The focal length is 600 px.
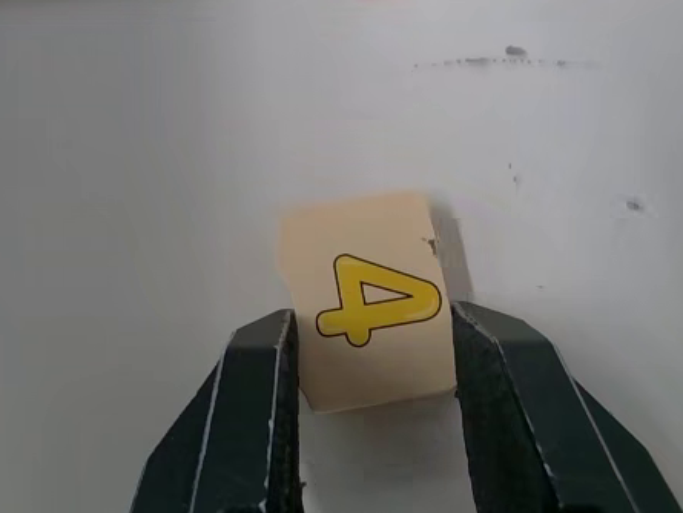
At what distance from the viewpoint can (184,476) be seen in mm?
61

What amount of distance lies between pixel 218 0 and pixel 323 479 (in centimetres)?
10.2

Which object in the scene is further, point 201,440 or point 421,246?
point 421,246

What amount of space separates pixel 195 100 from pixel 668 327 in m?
0.099

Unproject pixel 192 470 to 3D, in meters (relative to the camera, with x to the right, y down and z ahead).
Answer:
(-0.016, 0.023, 0.061)

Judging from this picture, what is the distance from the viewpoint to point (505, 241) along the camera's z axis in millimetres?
110

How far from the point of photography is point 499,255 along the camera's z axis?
0.109 metres

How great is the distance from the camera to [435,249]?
102 mm

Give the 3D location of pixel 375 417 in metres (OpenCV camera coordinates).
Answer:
(0.005, 0.027, 0.099)

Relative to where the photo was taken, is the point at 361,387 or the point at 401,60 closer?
the point at 361,387

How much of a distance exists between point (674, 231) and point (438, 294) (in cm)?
4.7

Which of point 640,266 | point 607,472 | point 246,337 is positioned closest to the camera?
point 607,472

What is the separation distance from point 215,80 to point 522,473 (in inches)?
3.78

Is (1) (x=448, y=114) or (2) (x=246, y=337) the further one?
(1) (x=448, y=114)

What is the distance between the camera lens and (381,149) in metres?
0.118

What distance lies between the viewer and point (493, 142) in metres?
0.118

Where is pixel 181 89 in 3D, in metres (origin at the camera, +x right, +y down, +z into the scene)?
(-0.033, -0.034, 0.124)

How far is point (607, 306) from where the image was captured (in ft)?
0.346

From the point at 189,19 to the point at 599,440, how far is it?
4.49 inches

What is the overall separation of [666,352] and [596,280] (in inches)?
0.65

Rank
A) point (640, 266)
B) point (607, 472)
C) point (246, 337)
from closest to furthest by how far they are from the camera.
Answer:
point (607, 472)
point (246, 337)
point (640, 266)

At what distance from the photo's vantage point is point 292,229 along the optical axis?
0.104 meters

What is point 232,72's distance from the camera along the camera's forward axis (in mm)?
125
